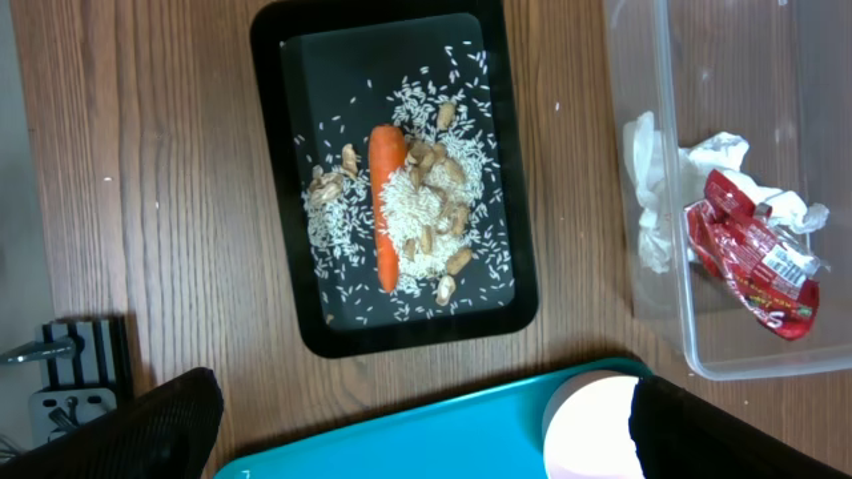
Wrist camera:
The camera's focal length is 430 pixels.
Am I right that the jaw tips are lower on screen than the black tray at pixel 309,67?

yes

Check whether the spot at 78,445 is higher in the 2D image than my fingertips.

no

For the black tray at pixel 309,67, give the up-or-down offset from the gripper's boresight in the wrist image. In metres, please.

0.045m up

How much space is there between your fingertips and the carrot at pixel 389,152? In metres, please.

0.257m

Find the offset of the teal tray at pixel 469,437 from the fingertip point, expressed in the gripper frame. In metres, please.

0.037m to the right, 0.251m down, 0.195m forward

